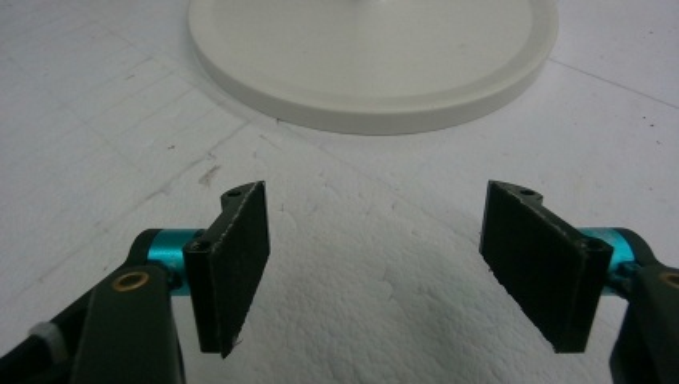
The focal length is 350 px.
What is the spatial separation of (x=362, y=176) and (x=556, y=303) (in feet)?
0.263

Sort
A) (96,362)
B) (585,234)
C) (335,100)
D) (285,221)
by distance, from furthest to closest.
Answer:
1. (335,100)
2. (285,221)
3. (585,234)
4. (96,362)

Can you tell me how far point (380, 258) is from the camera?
0.382 ft

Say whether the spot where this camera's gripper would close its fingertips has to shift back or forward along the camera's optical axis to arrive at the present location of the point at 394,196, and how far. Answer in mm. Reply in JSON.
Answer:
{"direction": "forward", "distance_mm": 19}

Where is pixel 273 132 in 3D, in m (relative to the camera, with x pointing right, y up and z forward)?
(-0.029, 0.026, 0.151)

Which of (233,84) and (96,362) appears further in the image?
(233,84)

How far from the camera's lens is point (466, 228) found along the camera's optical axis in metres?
0.123

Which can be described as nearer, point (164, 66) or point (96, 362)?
point (96, 362)

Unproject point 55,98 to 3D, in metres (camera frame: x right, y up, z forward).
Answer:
(-0.136, 0.045, 0.166)

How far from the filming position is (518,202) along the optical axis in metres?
0.082

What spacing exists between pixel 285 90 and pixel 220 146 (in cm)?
3.7

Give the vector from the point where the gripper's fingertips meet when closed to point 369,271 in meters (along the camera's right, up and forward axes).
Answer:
(0.001, -0.019, 0.001)

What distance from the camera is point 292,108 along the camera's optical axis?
5.85 inches

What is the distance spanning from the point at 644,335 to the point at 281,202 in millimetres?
104

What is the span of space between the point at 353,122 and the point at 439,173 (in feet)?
0.135

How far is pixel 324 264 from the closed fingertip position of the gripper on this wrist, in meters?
0.023

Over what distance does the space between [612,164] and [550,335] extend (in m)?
0.103

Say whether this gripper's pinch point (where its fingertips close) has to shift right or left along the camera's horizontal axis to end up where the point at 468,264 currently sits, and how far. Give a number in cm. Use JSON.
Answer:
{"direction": "right", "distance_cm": 3.4}

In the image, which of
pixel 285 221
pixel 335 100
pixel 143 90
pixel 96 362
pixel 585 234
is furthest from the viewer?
pixel 143 90

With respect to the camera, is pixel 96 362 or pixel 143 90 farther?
pixel 143 90

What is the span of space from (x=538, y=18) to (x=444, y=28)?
2.01 inches

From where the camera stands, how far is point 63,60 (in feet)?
0.603

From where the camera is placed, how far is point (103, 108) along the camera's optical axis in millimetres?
161

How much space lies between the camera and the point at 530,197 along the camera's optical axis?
0.084m

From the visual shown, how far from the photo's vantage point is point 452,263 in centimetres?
11.5

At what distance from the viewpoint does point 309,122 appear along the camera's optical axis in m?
0.150

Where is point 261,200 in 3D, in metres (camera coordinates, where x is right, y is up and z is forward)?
(-0.020, -0.002, 0.093)
